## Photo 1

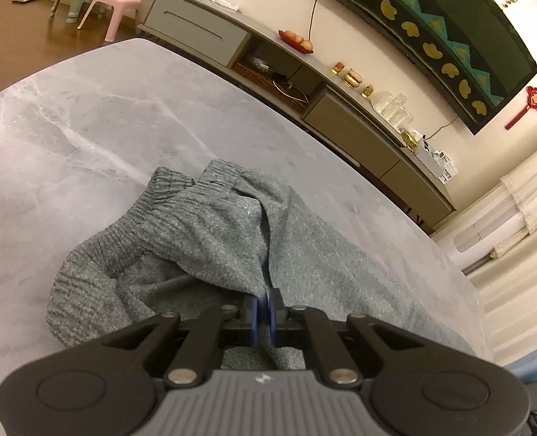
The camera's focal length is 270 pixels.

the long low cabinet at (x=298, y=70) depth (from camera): 56.4 inches
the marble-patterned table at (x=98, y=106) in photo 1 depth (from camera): 10.2 inches
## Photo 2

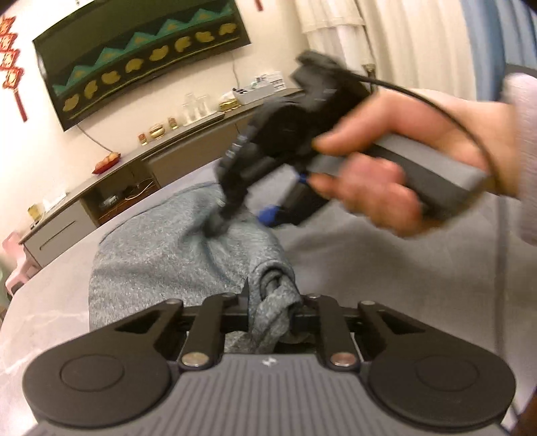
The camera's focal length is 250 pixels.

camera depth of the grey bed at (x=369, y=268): 8.1 inches
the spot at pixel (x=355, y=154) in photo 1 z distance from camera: 56.7 inches
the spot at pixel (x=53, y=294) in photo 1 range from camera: 4.7 inches
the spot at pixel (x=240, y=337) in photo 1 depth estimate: 3.6 inches
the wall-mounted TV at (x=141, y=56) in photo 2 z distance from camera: 45.8 inches
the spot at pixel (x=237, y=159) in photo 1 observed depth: 13.5 inches
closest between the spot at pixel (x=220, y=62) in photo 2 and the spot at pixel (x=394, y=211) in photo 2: the spot at pixel (x=394, y=211) in photo 2
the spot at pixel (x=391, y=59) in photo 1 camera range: 52.7 inches
